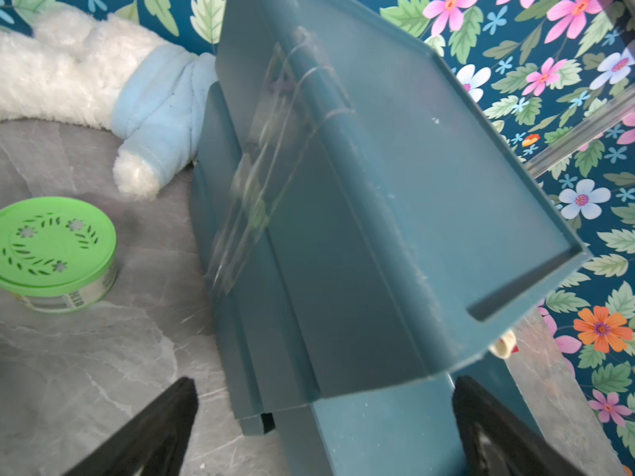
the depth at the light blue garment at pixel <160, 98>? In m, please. ~0.256 m
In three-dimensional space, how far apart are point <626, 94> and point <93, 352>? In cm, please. ~94.5 cm
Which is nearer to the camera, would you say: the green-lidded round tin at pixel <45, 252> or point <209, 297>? The green-lidded round tin at pixel <45, 252>
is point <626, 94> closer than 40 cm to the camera No
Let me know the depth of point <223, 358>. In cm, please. ~23.5 cm
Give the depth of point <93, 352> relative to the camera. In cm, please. ~21.0 cm
